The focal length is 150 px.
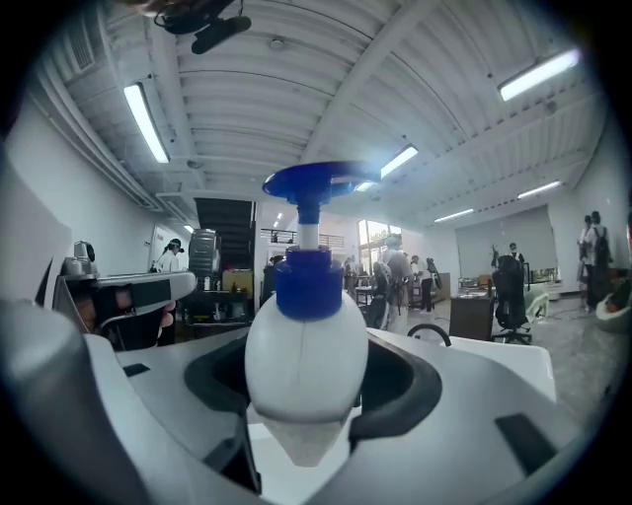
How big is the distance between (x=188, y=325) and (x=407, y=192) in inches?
191.73

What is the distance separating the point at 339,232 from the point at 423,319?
12.748 ft

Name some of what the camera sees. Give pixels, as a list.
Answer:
- pump bottle (304,346)

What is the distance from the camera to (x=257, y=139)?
1.642 m

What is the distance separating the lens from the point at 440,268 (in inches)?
171.47

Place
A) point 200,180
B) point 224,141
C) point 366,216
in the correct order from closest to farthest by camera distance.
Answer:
point 224,141 → point 200,180 → point 366,216

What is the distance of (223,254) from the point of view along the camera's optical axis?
3.620 meters

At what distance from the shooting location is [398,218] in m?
4.350

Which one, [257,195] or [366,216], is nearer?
[257,195]

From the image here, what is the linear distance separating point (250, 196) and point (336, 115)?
6.871 feet

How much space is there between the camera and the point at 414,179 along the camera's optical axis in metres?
2.449

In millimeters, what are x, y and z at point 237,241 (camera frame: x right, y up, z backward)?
(-1982, 296, -3580)

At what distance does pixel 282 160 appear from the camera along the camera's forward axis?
6.914 feet

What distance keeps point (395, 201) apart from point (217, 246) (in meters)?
4.200

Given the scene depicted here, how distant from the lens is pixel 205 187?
7.629 ft

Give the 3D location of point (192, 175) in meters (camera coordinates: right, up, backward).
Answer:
(-2.174, 1.381, -2.025)

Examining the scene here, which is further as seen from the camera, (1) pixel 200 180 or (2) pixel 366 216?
(2) pixel 366 216

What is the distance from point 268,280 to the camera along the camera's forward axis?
2.873m
